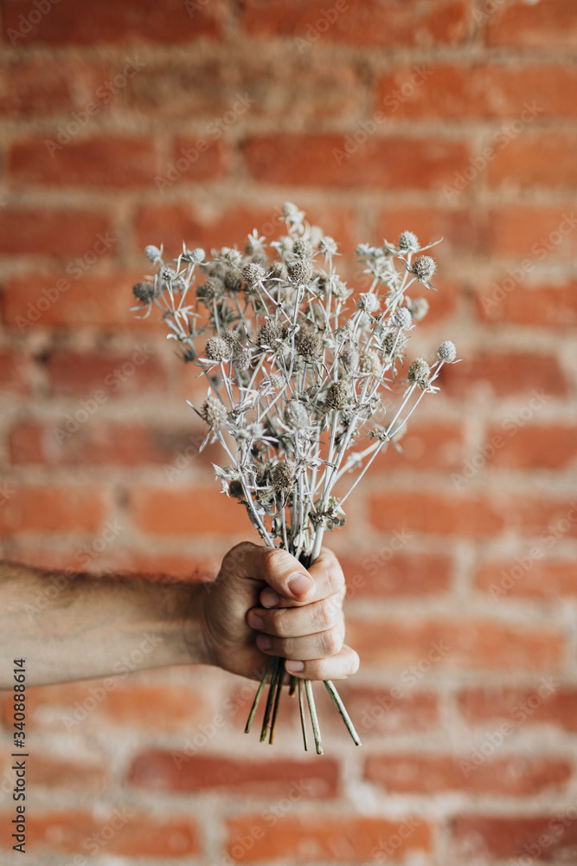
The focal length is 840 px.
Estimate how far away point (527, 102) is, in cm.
90.3
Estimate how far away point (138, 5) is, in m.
0.90
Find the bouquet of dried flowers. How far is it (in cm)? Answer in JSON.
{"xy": [298, 380], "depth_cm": 61.0}
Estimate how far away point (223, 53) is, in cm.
90.3
